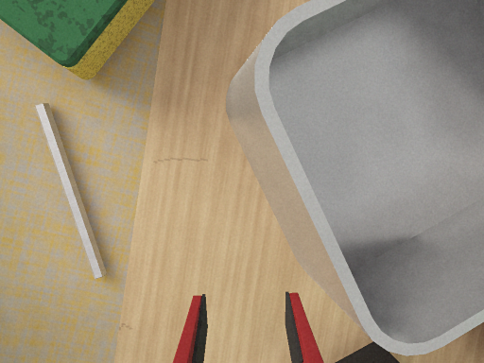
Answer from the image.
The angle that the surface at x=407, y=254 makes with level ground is 90°.
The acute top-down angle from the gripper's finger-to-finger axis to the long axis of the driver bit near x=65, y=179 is 76°.
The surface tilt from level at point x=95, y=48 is 89°.
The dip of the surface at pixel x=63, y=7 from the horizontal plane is 0°.
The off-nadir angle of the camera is 11°.
